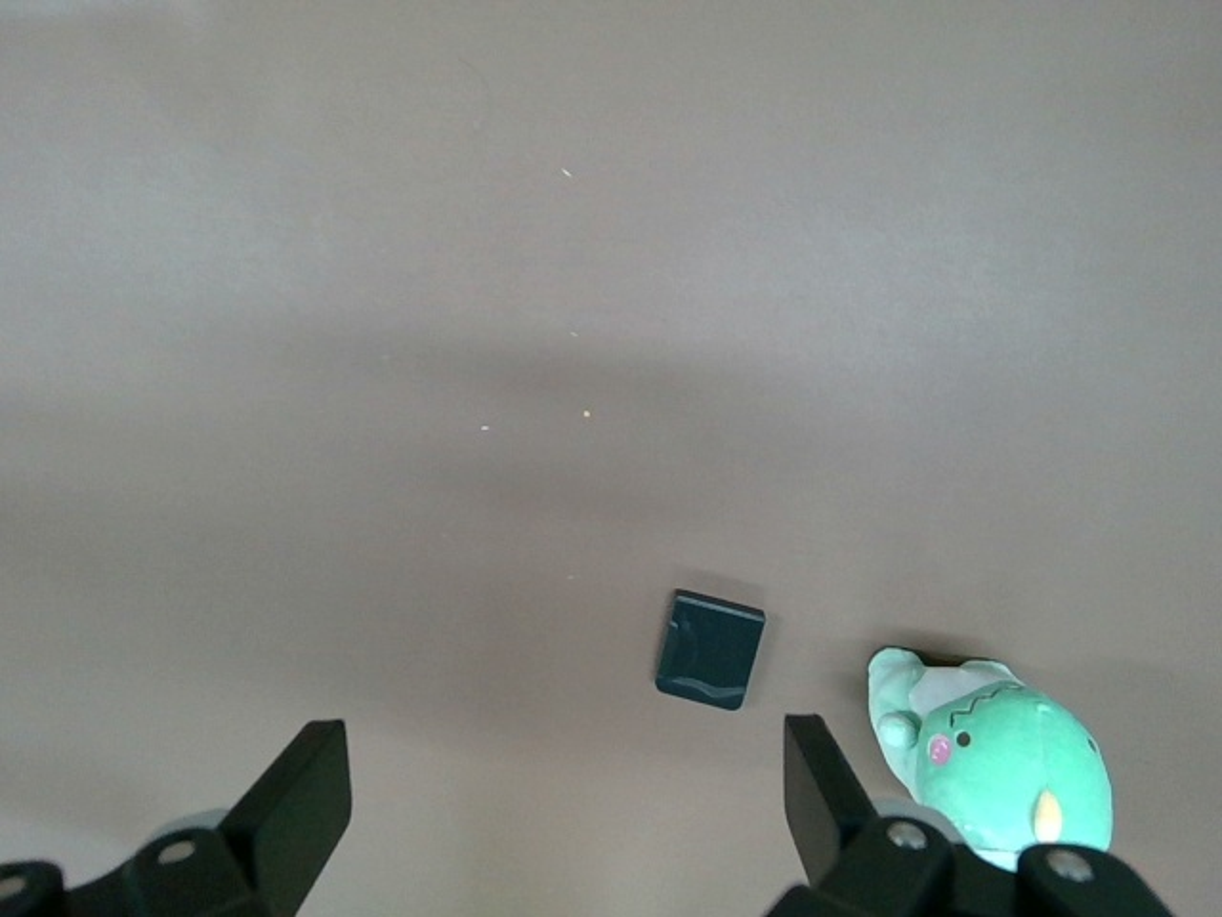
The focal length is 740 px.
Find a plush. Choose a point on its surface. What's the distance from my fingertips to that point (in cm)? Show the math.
Where the fingertips would meet: pixel (567, 730), depth ≈ 16.4 cm
Plush: pixel (982, 746), depth ≈ 40.9 cm
Ahead = object depth − fingertip depth = 40.9 − 16.4 = 24.5 cm
Right of the fingertips ≈ 21.5 cm
Down from the fingertips ≈ 9.9 cm
Straight-line distance = √(ahead² + right² + down²) = √(24.5² + 21.5² + 9.9²) = 34.1 cm
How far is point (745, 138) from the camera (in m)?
0.520
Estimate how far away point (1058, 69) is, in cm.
48.0
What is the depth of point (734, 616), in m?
0.573
